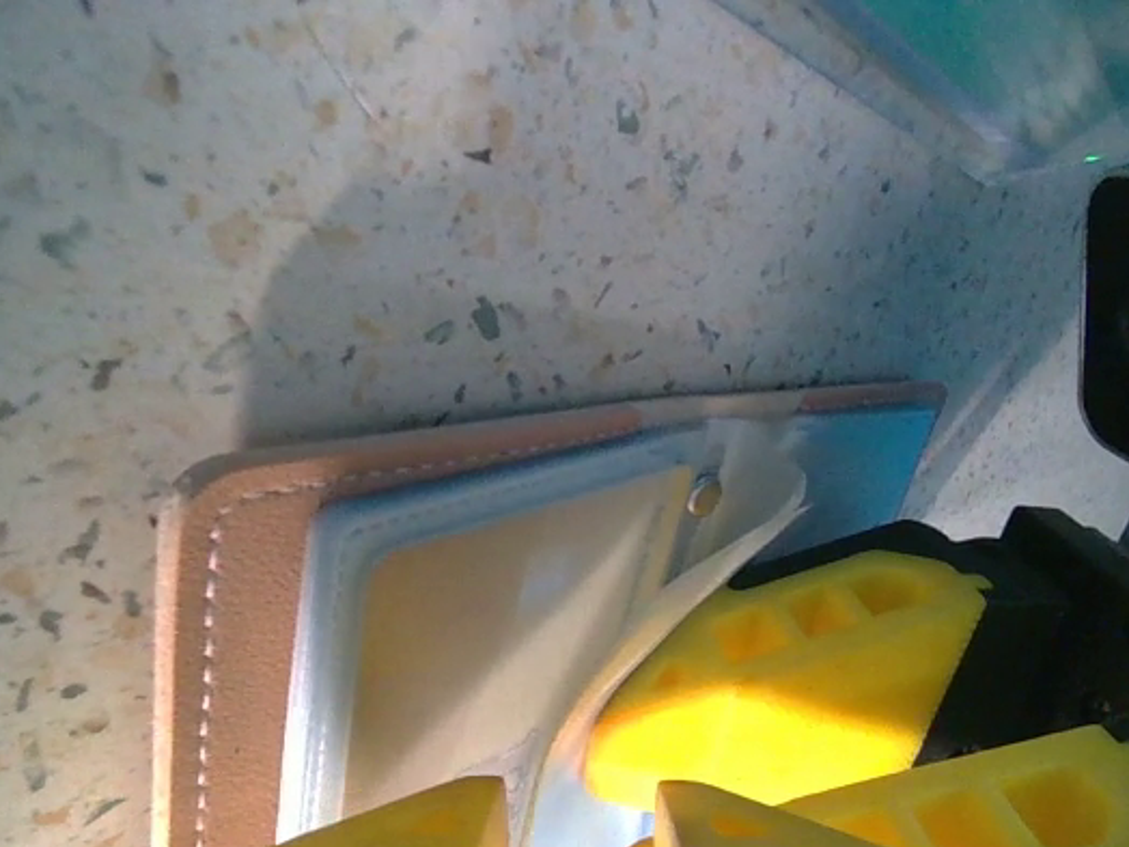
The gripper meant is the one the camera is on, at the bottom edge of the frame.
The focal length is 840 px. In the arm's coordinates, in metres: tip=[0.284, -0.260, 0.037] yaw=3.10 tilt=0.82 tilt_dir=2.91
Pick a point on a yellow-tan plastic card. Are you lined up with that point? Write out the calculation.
Yellow-tan plastic card: pixel (483, 647)
Spot straight below the gripper: (470, 731)
Offset right in the picture ≈ 0.003 m
Offset up in the picture ≈ 0.012 m
Picture right, in the arm's axes = (cos(yaw), sin(yaw)) = (cos(3.10), sin(3.10)) = (-0.999, 0.042)
Picture up, in the arm's axes = (-sin(yaw), cos(yaw)) = (-0.042, -0.999)
Move = offset right * picture right + offset up * picture up = 0.003 * (-0.999, 0.042) + 0.012 * (-0.042, -0.999) = (-0.004, -0.012) m
New position = tip + move = (0.284, -0.260) + (-0.004, -0.012) = (0.280, -0.272) m
Distance to move = sqrt((-0.004)^2 + (-0.012)^2) = 0.013 m
Lined up (within 0.02 m)? 0.013 < 0.02, so yes
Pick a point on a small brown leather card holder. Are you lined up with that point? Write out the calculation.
Small brown leather card holder: pixel (227, 647)
Spot straight below the gripper: (470, 731)
Offset right in the picture ≈ -0.023 m
Offset up in the picture ≈ 0.027 m
Picture right, in the arm's axes = (cos(yaw), sin(yaw)) = (cos(3.10), sin(3.10)) = (-0.999, 0.042)
Picture up, in the arm's axes = (-sin(yaw), cos(yaw)) = (-0.042, -0.999)
Move = offset right * picture right + offset up * picture up = -0.023 * (-0.999, 0.042) + 0.027 * (-0.042, -0.999) = (0.022, -0.028) m
New position = tip + move = (0.284, -0.260) + (0.022, -0.028) = (0.306, -0.288) m
Distance to move = sqrt(0.022^2 + (-0.028)^2) = 0.036 m
Lined up (within 0.02 m)? 0.036 >= 0.02, so no
